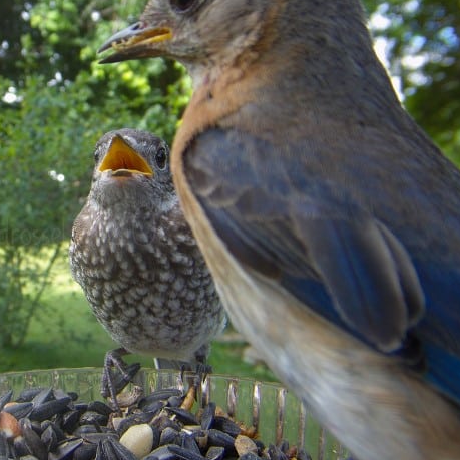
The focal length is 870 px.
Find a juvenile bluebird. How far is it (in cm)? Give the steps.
Location: (143, 261)
Opposite edges: (115, 130), (163, 365)
Span in pixels = √((163 − 115)² + (365 − 130)²) = 240 px
Actual span ≈ 8.5 cm
Depth = focal length × actual span / span in pixels = 870 × 8.5 / 240 = 30.8 cm
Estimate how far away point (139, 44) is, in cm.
24.4
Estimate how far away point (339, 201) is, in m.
0.198
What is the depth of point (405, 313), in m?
0.191
